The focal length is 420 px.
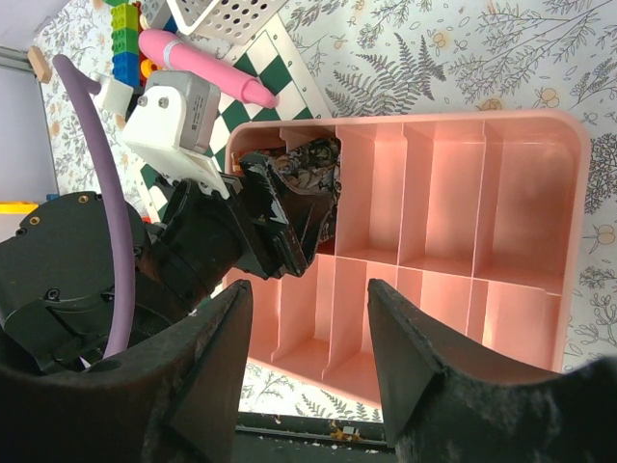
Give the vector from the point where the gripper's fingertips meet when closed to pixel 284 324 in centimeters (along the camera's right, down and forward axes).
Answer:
(-2.4, 7.4, 27.3)

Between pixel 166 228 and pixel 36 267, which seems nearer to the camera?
pixel 36 267

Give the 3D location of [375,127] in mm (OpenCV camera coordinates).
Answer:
(56, -86, 346)

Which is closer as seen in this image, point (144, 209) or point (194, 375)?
point (194, 375)

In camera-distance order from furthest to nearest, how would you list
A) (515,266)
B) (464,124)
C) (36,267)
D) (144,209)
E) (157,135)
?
(144,209)
(515,266)
(464,124)
(157,135)
(36,267)

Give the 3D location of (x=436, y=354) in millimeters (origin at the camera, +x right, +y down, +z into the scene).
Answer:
(25, 24, 79)

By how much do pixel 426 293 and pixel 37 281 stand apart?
0.319 metres

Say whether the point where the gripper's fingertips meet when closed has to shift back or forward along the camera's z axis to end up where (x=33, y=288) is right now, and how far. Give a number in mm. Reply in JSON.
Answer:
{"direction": "forward", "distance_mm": 20}

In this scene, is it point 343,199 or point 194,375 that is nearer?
point 194,375

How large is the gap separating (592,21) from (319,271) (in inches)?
12.80

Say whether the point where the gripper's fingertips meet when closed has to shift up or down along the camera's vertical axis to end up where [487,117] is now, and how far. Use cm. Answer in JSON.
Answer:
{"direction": "up", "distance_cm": 9.7}

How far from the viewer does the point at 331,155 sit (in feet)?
1.240

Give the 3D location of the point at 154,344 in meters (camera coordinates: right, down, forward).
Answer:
(-0.033, 0.024, 0.088)

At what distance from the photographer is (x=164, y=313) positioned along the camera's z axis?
0.226 metres

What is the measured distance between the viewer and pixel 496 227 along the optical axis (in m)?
0.357

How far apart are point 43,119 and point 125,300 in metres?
0.859

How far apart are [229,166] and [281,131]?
6.7 cm

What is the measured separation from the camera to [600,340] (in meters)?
0.321

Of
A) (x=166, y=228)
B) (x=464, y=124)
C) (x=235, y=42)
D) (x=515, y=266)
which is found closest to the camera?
(x=166, y=228)

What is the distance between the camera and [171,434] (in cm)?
6.6

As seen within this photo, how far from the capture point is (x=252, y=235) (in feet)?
0.926

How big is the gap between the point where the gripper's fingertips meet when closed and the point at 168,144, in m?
0.126

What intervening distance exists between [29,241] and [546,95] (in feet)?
1.196

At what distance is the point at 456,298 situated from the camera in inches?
14.94

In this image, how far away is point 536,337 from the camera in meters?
0.343

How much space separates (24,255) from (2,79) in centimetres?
88.5

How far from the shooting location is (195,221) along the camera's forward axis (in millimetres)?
269
